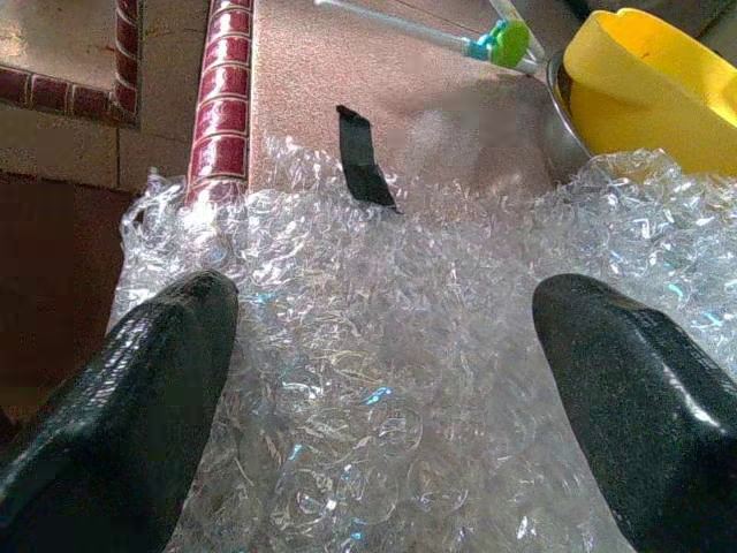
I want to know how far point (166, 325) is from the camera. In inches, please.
2.8

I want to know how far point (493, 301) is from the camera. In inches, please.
4.6

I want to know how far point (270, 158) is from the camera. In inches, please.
5.8

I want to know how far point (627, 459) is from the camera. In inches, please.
2.6

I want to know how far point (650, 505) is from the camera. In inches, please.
2.5

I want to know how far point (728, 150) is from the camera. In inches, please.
7.2

